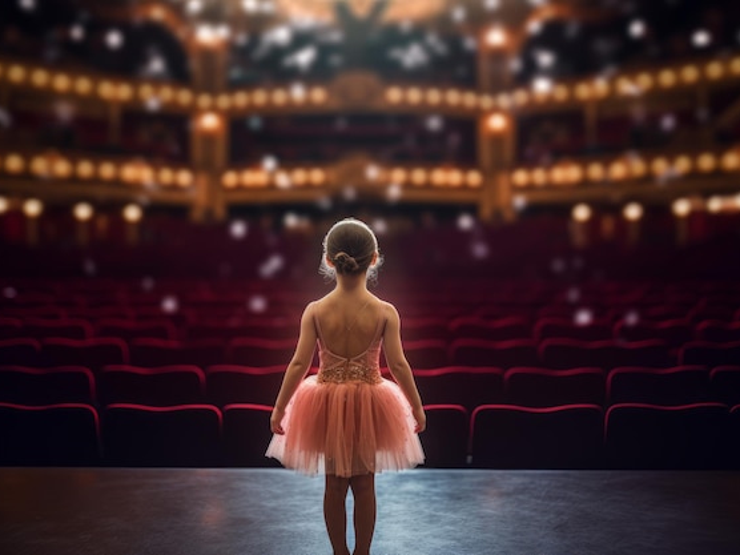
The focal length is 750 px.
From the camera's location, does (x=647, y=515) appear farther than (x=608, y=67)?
No

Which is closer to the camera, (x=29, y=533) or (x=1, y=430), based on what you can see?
(x=29, y=533)

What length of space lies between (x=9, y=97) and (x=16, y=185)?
298 cm

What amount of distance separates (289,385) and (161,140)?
18050 mm

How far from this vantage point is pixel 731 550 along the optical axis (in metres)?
2.29

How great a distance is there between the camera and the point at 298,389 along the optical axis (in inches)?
91.5

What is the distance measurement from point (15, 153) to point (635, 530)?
15375 millimetres

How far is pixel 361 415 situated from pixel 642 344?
11.0 feet

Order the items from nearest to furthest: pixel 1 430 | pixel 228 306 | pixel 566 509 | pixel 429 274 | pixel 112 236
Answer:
pixel 566 509, pixel 1 430, pixel 228 306, pixel 429 274, pixel 112 236

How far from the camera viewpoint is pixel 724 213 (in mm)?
16799

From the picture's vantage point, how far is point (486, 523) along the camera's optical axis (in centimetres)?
252

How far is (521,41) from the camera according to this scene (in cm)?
1931

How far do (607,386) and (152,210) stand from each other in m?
15.6

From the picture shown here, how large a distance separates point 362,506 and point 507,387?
80.4 inches

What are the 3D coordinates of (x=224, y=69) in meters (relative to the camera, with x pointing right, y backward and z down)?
(-3.73, -19.11, -5.31)

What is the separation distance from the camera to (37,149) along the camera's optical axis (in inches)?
610

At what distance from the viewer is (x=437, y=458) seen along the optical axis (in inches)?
140

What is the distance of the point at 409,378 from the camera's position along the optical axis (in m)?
2.28

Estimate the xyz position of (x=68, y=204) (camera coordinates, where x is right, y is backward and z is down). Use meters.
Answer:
(-6.50, -16.04, -1.58)

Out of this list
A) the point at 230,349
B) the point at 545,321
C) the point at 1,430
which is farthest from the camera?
the point at 545,321

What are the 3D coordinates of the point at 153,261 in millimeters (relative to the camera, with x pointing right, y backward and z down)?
(-3491, -12041, -258)

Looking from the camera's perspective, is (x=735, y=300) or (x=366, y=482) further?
(x=735, y=300)

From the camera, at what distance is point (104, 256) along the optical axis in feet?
38.9
